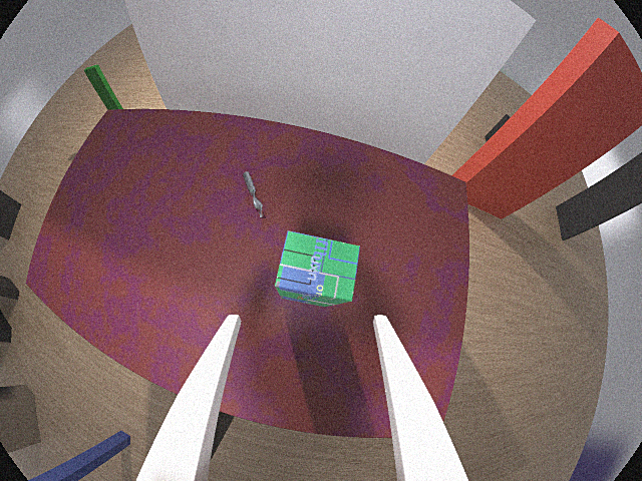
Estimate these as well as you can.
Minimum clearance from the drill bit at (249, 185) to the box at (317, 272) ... 84mm
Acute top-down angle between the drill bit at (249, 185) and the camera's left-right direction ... 64 degrees
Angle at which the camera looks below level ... 71 degrees
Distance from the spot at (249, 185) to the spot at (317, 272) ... 233mm
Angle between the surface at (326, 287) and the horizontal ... 0 degrees
